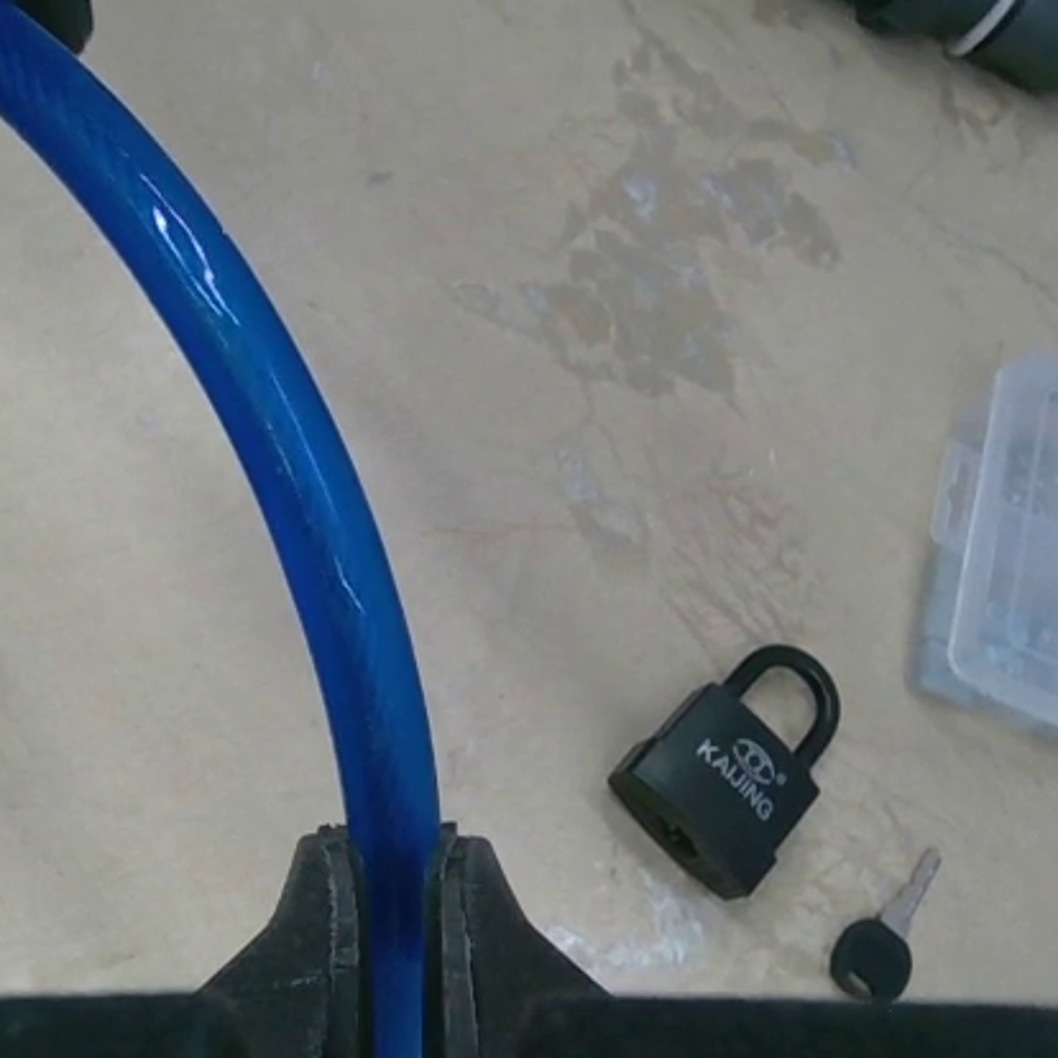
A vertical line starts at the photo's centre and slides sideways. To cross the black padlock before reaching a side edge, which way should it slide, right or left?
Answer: right
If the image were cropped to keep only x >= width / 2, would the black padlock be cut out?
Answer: no
